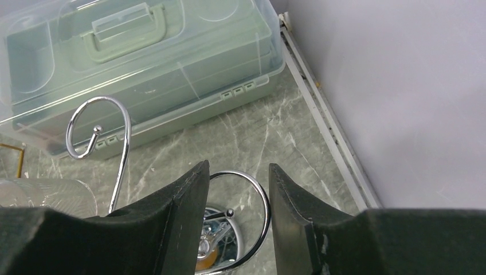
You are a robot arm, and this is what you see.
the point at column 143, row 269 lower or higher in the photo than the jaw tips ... lower
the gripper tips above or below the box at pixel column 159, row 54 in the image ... below
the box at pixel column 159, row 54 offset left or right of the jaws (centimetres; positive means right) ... -11.2
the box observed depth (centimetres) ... 32.9
